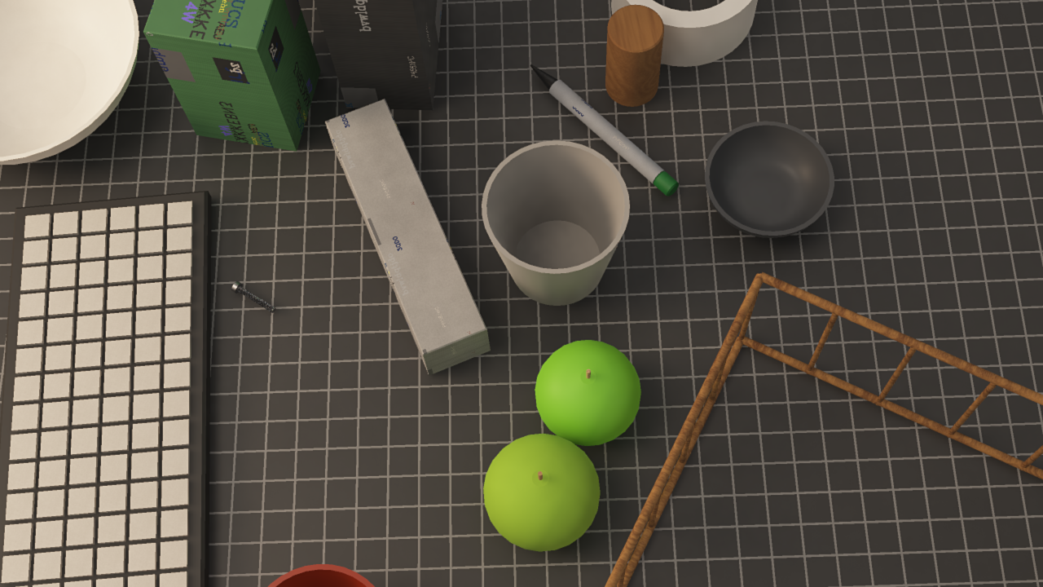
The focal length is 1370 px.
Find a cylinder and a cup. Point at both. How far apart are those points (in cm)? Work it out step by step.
Cylinder: at (633, 55), depth ~ 88.3 cm
Cup: at (556, 218), depth ~ 90.6 cm
Offset across the image ~ 11.6 cm
Depth offset = 90.6 - 88.3 = 2.3 cm
Distance = sqrt(offset across the image**2 + depth offset**2) = sqrt(11.6**2 + 2.3**2) = 11.8 cm
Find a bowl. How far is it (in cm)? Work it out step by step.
Position in the image: (769, 178)
Opposite edges: (705, 179), (833, 179)
Apparent size = 833 - 705 = 128 px
Actual size ~ 8.3 cm
Depth = focal length * actual size / apparent size = 1370 * 8.3 / 128 = 88.8 cm
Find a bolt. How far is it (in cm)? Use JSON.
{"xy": [251, 296], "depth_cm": 89.3}
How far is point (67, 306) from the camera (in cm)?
88.2
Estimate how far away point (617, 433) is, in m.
0.819
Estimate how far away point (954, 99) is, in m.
0.937
